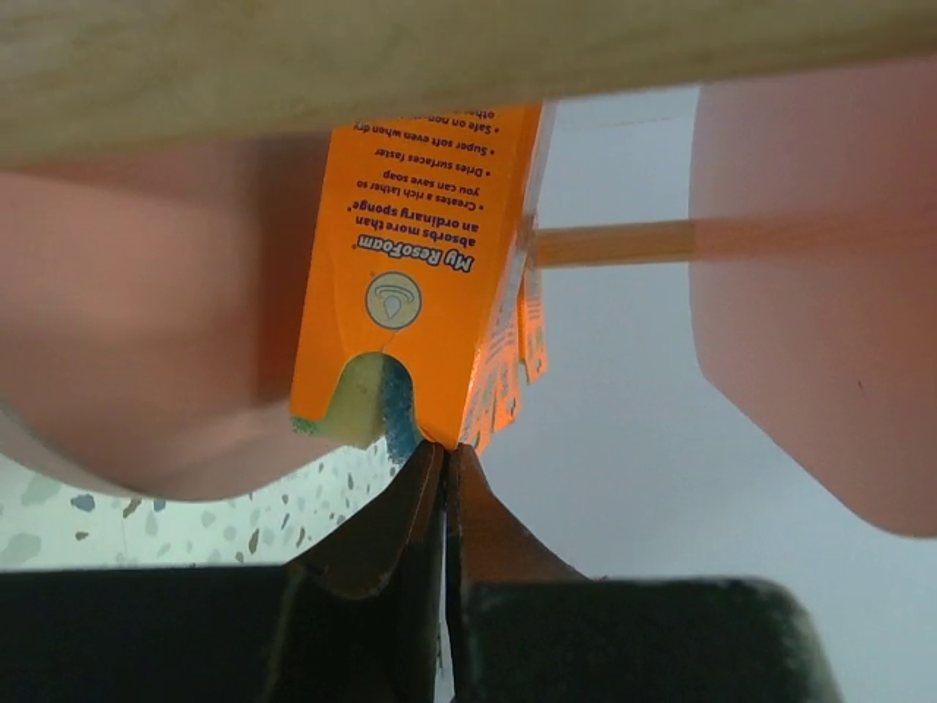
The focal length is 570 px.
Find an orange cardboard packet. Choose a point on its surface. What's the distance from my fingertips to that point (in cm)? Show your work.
Where the fingertips would meet: pixel (446, 450), depth: about 14.8 cm
Orange cardboard packet: pixel (420, 208), depth: about 13.0 cm
Ahead = object depth - fingertip depth = 13.0 - 14.8 = -1.8 cm
Right of the fingertips: about -0.5 cm
Down from the fingertips: about -5.8 cm
Distance = sqrt(ahead^2 + right^2 + down^2) = sqrt((-1.8)^2 + (-0.5)^2 + (-5.8)^2) = 6.1 cm
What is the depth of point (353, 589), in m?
0.06
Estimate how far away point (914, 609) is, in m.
0.75
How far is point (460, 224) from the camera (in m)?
0.13
